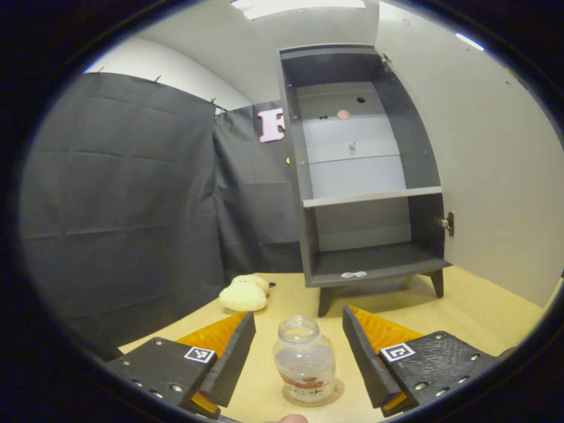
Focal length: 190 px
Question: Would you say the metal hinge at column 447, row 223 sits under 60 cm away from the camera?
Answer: Yes

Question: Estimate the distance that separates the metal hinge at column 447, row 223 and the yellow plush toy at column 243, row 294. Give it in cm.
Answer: About 55.6 cm

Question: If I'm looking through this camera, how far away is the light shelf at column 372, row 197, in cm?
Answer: About 35.6 cm

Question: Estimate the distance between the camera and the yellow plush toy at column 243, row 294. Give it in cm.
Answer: About 47.2 cm

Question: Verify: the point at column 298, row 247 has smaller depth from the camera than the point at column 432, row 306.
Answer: No

